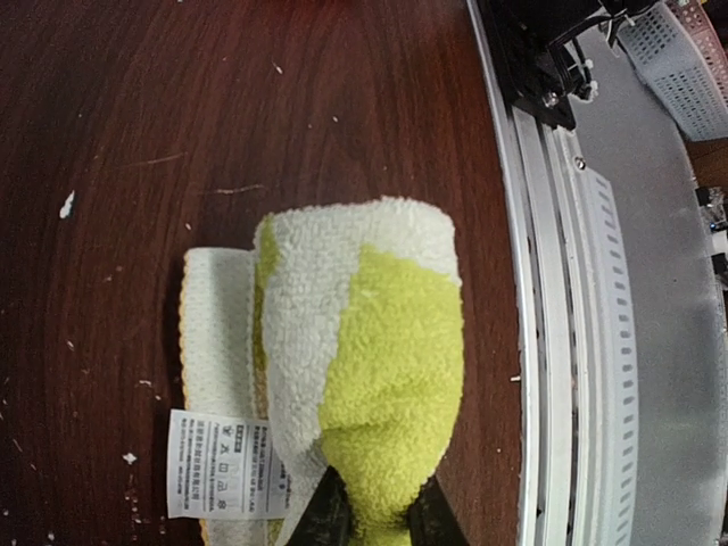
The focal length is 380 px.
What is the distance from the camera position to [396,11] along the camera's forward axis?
0.178 m

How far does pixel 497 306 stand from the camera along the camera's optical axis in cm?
16.3

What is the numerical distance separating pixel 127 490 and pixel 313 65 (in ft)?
0.553

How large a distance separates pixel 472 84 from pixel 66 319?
21.9 cm

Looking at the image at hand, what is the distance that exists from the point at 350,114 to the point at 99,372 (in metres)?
0.130

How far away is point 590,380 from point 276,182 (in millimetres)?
192

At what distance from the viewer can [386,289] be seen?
78mm

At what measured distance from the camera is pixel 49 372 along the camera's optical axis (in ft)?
0.257

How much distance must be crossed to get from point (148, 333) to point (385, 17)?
189 mm

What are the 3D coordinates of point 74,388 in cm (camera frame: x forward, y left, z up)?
(8.1, 8.4, -2.9)

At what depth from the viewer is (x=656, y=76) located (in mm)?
392

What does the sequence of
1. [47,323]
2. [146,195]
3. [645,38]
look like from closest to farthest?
[47,323] < [146,195] < [645,38]

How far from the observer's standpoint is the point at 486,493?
0.462ft

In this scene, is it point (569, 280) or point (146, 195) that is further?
point (569, 280)

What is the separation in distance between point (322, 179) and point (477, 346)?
90 mm

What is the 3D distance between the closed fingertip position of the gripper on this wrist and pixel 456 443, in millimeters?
55

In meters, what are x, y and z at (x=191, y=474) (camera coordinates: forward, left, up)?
(0.092, 0.052, -0.055)

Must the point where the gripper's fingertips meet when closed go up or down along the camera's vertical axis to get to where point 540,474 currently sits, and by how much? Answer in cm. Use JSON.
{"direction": "down", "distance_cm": 4.1}

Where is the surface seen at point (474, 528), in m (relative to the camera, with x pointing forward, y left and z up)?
(0.135, -0.042, -0.103)

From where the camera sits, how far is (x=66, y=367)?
0.081 m

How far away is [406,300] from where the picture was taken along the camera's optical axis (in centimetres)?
7.8

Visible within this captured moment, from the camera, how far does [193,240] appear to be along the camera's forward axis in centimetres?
10.7

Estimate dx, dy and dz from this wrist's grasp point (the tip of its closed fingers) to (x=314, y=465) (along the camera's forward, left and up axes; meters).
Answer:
(-0.009, 0.015, 0.009)

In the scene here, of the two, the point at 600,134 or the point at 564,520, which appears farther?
the point at 600,134

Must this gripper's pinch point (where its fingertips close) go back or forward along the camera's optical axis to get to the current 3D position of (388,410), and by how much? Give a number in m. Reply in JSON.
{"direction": "back", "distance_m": 0.017}

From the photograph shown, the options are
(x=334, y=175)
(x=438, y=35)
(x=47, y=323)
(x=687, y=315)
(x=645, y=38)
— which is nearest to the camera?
(x=47, y=323)

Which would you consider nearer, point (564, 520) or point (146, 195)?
point (146, 195)
